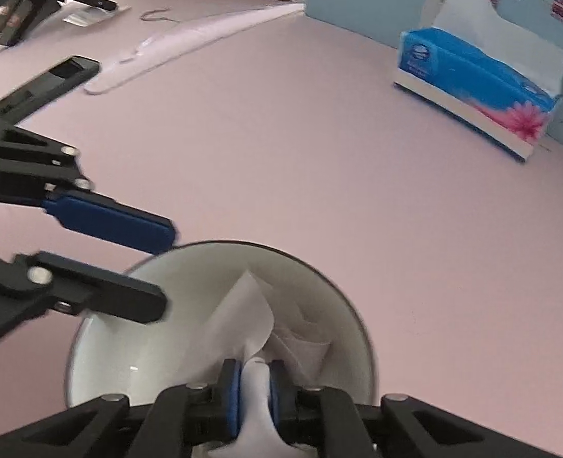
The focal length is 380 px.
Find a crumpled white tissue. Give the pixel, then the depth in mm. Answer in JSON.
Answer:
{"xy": [256, 325], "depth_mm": 144}

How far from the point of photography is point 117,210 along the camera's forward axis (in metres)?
0.158

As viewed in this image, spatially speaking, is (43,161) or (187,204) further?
(187,204)

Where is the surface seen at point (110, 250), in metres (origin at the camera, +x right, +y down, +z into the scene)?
(-0.107, 0.012, 0.227)

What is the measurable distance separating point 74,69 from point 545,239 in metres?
0.502

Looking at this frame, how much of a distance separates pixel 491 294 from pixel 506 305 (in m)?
0.012

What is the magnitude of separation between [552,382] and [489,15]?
349 mm

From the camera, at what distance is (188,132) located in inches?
12.18

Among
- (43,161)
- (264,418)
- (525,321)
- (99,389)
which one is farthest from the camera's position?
(525,321)

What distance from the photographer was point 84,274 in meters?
0.124

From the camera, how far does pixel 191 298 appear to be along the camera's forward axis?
0.505 feet

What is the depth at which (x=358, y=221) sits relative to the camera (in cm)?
25.1

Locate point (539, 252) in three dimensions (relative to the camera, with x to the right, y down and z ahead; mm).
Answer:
(195, 11, 244)

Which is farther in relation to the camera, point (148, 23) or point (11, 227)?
point (148, 23)

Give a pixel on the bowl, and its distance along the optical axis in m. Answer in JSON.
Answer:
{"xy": [103, 362], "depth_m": 0.143}

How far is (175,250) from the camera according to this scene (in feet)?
0.510

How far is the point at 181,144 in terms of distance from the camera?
0.979ft

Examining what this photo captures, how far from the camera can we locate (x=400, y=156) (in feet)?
0.988

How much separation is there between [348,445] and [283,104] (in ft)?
1.042
